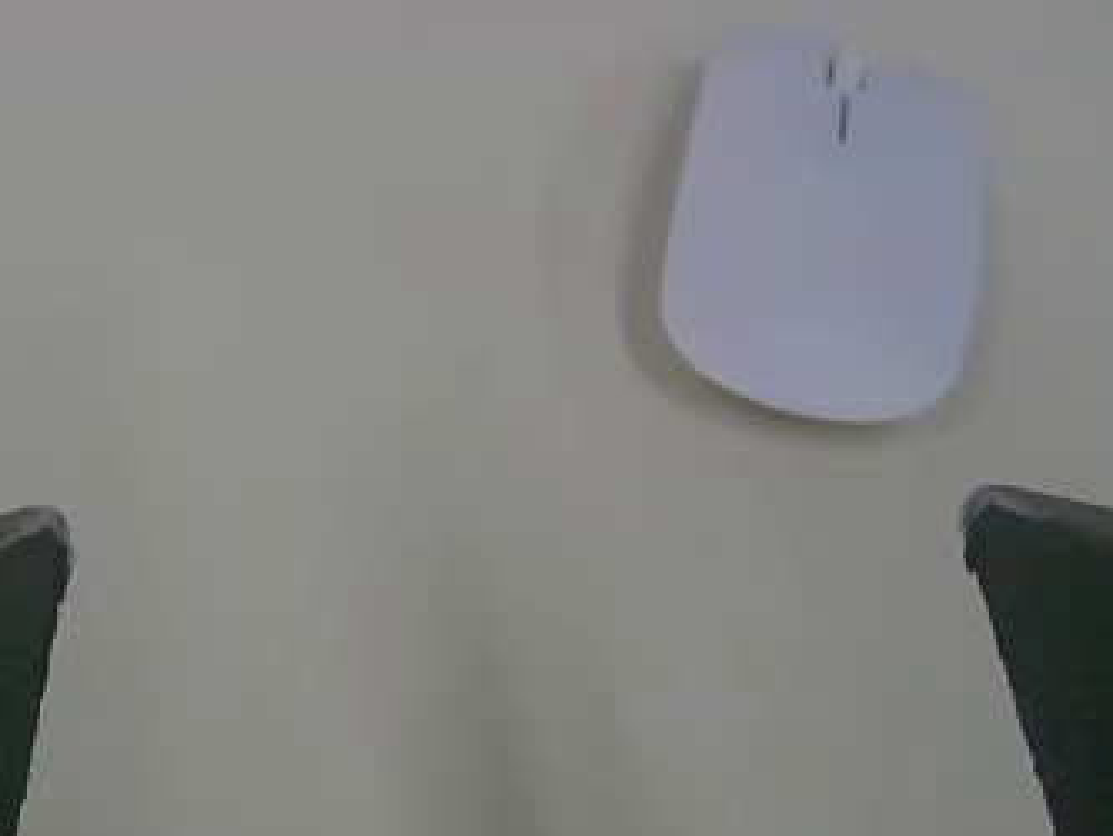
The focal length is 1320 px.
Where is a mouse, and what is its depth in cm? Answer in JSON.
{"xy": [827, 232], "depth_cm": 24.9}
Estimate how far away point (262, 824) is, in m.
0.172
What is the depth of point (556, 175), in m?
0.268
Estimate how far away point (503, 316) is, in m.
0.241
